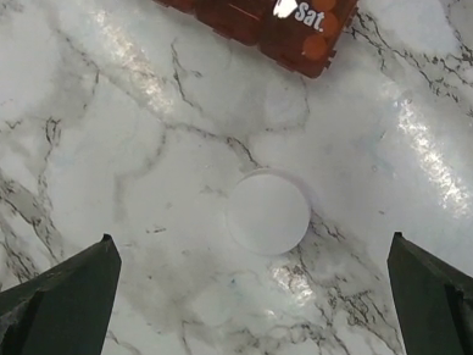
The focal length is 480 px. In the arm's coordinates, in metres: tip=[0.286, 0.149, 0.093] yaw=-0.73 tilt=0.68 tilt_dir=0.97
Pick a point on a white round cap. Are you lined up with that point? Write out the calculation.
White round cap: at (270, 211)
Going straight down, the gripper lands at: (274, 203)
Gap right in the image ≈ -0.002 m
Gap up in the image ≈ -0.005 m
Image right, in the arm's axes = (cos(yaw), sin(yaw)) = (cos(-0.73), sin(-0.73)) = (0.745, -0.667)
Image up, in the arm's axes = (-sin(yaw), cos(yaw)) = (0.667, 0.745)
Move = gap right × image right + gap up × image up = -0.002 × (0.745, -0.667) + (-0.005) × (0.667, 0.745) = (-0.005, -0.002) m
Goal = tip + move = (0.286, 0.149) + (-0.005, -0.002) = (0.281, 0.147) m
Length of the move = √((-0.005)² + (-0.002)²) = 0.005 m
Lined up (within 0.02 m)? 0.005 < 0.02, so yes
